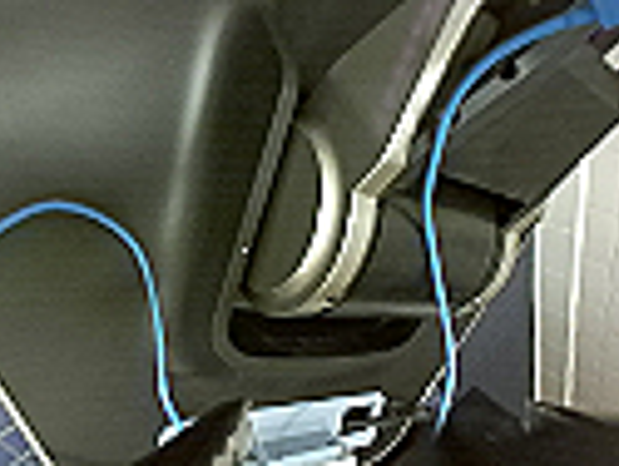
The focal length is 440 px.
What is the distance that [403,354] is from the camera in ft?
1.370

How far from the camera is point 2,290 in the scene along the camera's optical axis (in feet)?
0.689

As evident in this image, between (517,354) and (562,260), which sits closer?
(562,260)

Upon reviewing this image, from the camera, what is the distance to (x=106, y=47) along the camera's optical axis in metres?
0.223

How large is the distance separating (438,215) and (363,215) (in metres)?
0.061

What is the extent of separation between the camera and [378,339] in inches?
14.70

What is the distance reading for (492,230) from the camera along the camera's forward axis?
0.965 feet

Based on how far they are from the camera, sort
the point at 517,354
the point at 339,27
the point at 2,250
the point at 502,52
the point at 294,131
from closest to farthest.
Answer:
the point at 502,52, the point at 2,250, the point at 294,131, the point at 339,27, the point at 517,354

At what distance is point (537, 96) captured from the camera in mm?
208

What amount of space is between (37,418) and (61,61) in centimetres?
18.5

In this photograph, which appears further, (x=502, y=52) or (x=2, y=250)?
(x=2, y=250)

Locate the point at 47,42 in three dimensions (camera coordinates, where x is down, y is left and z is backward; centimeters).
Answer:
(-9.0, 12.4, -20.8)

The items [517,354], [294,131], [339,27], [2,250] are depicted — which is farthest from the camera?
[517,354]

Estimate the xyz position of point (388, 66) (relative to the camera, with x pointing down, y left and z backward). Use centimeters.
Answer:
(-8.1, -3.9, -22.0)

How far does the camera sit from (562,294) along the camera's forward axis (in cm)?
125.7

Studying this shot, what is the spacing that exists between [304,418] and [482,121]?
0.268 metres

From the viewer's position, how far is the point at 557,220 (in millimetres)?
1138

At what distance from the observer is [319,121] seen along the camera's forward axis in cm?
24.2

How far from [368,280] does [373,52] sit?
0.118 meters

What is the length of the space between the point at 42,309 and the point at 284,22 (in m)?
0.236

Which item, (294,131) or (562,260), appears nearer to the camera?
(294,131)

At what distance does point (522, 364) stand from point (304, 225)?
1.494 meters

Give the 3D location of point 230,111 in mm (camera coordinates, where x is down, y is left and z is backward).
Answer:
(-69, 45, -254)
